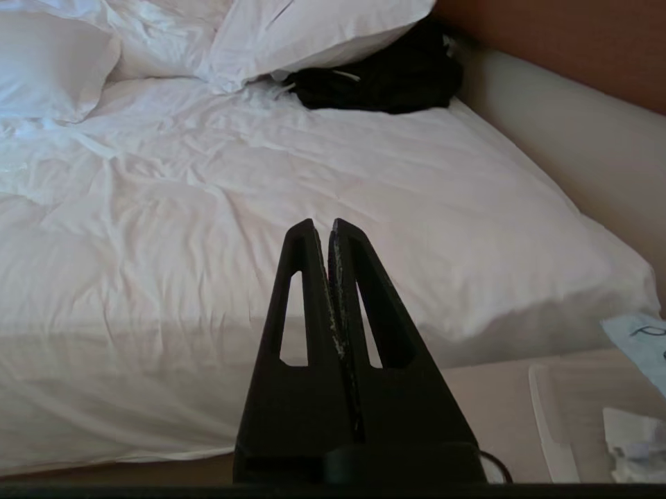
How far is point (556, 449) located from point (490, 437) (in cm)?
6.0

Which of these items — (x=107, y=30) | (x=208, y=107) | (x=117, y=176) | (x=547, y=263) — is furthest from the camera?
(x=107, y=30)

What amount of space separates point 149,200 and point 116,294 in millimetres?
207

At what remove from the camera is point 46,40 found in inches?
42.03

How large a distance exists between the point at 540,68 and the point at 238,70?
70.0 cm

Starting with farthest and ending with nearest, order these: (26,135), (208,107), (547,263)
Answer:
(208,107), (26,135), (547,263)

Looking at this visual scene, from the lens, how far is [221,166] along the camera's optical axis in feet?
2.593

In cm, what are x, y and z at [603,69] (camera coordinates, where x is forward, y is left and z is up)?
(73.3, -41.9, 28.1)

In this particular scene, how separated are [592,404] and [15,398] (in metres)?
0.653

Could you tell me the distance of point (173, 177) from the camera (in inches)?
29.46

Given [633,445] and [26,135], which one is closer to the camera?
[633,445]

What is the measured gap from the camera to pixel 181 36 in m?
1.236

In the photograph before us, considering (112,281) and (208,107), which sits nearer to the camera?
(112,281)

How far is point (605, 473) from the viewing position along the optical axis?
43.1 cm

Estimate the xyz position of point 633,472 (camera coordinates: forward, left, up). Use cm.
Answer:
(41.4, -26.3, -19.6)

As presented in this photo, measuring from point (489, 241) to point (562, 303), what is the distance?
116 millimetres

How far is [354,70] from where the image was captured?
1.084m

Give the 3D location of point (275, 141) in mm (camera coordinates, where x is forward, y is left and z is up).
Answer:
(902, 121, 219)

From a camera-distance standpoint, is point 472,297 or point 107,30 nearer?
point 472,297

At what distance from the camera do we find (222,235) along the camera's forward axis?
23.73 inches

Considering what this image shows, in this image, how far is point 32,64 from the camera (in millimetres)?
1018

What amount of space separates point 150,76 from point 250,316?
41.23 inches

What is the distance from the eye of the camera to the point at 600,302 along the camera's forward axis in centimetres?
56.9
